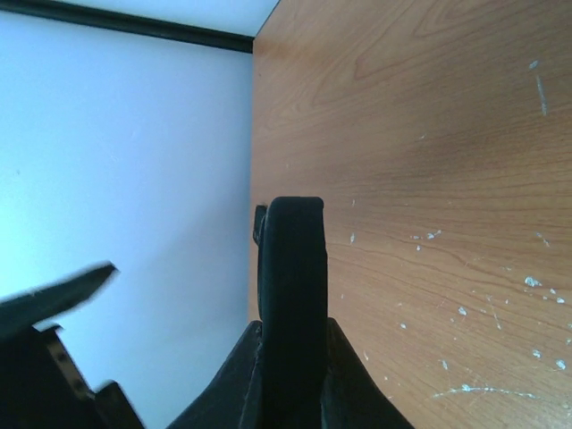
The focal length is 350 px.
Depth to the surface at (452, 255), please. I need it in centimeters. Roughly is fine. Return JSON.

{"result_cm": 25}

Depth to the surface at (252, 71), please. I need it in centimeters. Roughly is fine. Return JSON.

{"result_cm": 85}

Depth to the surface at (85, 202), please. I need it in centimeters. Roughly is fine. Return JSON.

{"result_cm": 73}

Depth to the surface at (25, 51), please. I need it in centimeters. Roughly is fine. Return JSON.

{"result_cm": 68}

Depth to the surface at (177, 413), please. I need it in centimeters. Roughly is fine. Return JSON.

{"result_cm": 82}

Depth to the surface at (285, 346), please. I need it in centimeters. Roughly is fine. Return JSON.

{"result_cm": 7}

